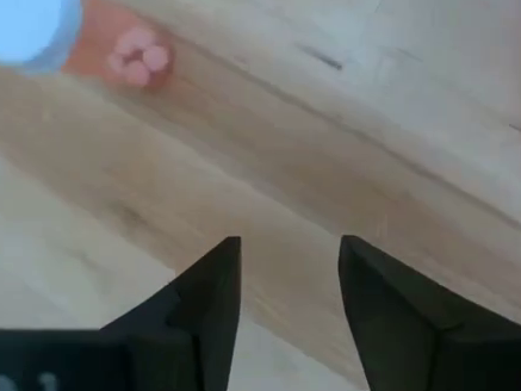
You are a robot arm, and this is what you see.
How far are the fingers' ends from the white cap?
about 8.9 cm

